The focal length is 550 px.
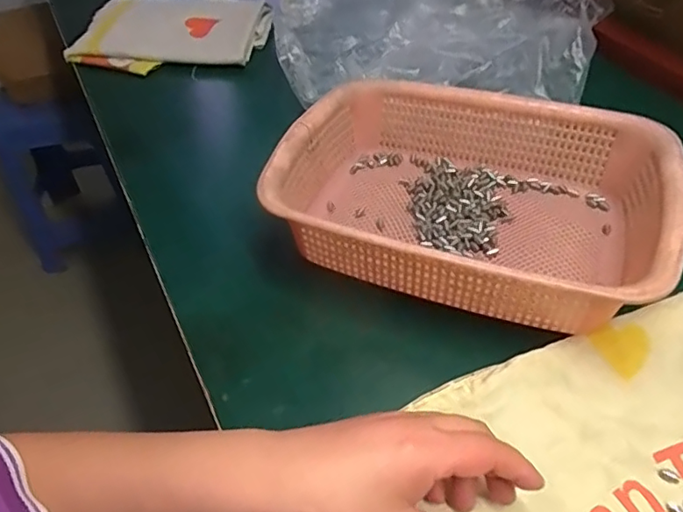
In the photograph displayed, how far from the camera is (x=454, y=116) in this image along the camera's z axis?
52.3 cm

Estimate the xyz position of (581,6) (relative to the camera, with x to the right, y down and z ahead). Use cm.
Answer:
(24.0, -25.0, 58.0)

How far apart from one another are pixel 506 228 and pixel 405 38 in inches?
13.22

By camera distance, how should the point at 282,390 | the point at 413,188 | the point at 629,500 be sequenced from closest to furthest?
the point at 629,500 → the point at 282,390 → the point at 413,188

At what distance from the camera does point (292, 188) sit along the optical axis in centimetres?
45.7

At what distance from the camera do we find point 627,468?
0.343m

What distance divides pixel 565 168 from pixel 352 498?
373 mm

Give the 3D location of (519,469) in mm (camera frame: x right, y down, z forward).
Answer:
(91, 110, 287)

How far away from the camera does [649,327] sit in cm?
40.7

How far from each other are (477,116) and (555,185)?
0.094m

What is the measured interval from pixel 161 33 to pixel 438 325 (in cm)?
57.9

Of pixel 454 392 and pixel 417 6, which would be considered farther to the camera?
pixel 417 6

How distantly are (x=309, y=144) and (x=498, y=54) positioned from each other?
0.771 feet

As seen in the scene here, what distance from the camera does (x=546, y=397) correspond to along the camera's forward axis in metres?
0.371

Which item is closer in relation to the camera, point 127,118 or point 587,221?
point 587,221

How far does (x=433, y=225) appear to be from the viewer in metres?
0.484

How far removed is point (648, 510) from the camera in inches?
12.80

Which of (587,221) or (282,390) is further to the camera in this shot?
(587,221)

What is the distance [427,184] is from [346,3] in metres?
0.312

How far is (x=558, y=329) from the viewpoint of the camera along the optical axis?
390 millimetres

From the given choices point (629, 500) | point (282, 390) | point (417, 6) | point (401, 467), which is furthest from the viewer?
point (417, 6)

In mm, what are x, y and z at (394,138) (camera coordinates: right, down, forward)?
(51, -116, 553)

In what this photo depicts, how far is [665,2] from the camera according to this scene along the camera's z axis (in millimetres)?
699
